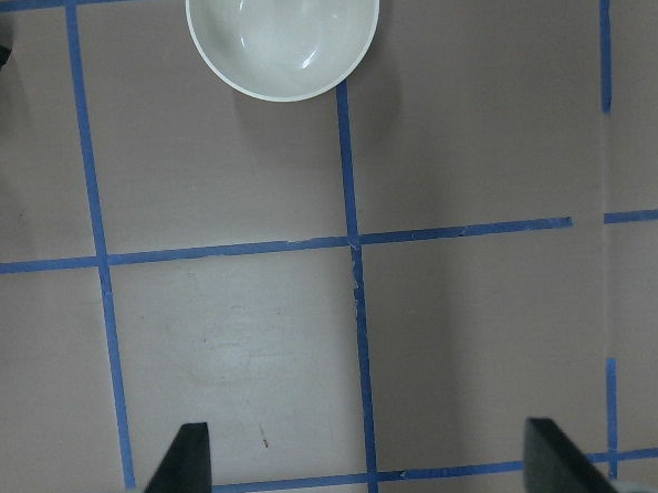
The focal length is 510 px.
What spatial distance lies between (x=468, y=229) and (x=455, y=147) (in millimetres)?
78

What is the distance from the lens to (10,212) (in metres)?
0.48

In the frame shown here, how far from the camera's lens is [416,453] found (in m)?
0.51

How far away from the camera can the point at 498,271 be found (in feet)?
1.61

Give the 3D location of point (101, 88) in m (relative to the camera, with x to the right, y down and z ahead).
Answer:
(-0.209, -0.145, 0.468)

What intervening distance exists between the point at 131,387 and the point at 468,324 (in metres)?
0.33

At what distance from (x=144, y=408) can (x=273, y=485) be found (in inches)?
5.89

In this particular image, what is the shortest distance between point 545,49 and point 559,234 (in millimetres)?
172

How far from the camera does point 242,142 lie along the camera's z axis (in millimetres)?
477

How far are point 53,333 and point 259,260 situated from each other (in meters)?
0.21

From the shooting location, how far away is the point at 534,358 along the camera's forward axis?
0.50 meters

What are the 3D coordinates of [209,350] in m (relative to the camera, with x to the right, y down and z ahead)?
(-0.116, 0.101, 0.496)

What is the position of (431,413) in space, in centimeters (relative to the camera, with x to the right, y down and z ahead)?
(10.1, 16.5, 50.6)

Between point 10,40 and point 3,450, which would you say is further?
point 3,450

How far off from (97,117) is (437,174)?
1.046ft

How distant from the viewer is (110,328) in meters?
0.49

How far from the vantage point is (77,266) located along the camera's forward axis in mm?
485

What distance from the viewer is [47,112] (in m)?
0.47

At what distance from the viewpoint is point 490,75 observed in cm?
47.3
